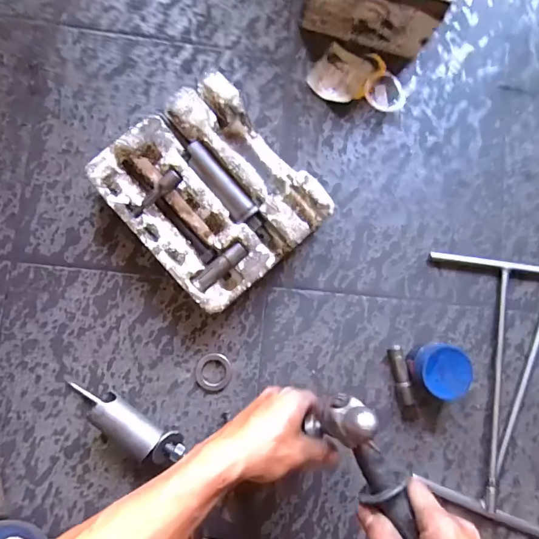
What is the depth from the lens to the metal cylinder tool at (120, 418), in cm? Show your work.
Opposite edges: (67, 383), (184, 454)
Real span across the line of sight ≈ 15.2 cm
Span in pixels = √((184 − 67)² + (454 − 383)²) = 137 px
Focal length ≈ 400 px
Distance = focal length × real span / span in pixels = 400 × 15.2 / 137 = 44.4 cm
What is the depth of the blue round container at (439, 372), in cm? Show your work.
Opposite edges: (409, 369), (473, 369)
Real span across the line of sight ≈ 7.8 cm
Span in pixels = 473 − 409 = 64 px
Distance = focal length × real span / span in pixels = 400 × 7.8 / 64 = 48.8 cm
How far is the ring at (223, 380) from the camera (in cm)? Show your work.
Opposite edges: (213, 352), (213, 393)
Real span across the line of sight ≈ 4.8 cm
Span in pixels = 393 − 352 = 41 px
Distance = focal length × real span / span in pixels = 400 × 4.8 / 41 = 46.8 cm
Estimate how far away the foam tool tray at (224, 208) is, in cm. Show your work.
Opposite edges: (141, 120), (272, 268)
Real span across the line of sight ≈ 23.1 cm
Span in pixels = √((272 − 141)² + (268 − 120)²) = 198 px
Distance = focal length × real span / span in pixels = 400 × 23.1 / 198 = 46.7 cm
